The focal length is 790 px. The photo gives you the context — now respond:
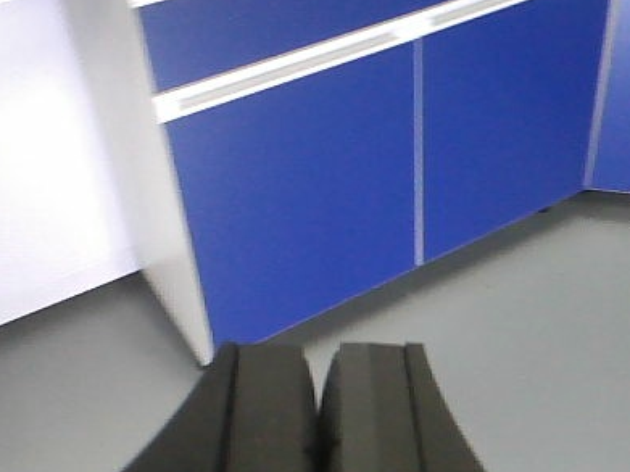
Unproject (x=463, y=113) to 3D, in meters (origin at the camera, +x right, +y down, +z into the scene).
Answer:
(0.224, -0.186, 1.194)

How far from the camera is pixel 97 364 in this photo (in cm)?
136.7

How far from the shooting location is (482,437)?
1223mm

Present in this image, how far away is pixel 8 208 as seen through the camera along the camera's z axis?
50.90 inches

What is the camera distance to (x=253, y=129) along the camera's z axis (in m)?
0.997

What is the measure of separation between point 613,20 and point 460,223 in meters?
0.408

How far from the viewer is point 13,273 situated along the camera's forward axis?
4.442 feet

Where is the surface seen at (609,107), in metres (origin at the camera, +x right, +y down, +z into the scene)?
(0.520, -0.228, 1.393)

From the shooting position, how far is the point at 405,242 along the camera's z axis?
4.196 feet

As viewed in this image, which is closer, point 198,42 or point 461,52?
point 198,42

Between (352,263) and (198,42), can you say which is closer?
(198,42)

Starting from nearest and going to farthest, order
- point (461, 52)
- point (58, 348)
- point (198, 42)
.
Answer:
point (198, 42) < point (461, 52) < point (58, 348)

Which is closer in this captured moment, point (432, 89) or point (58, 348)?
point (432, 89)

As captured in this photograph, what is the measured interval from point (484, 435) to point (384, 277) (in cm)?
28.4

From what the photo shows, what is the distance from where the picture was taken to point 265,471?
9.1cm

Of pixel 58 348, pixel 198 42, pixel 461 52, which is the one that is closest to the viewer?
pixel 198 42

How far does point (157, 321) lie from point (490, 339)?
0.584 metres

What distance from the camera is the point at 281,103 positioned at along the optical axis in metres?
0.994

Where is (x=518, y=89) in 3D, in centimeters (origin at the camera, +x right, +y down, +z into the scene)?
(31.8, -23.0, 123.4)

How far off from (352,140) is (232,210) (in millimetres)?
190

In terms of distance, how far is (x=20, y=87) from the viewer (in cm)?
117.0

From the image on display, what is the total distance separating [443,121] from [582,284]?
0.455 metres

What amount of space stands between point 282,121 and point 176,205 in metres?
0.177
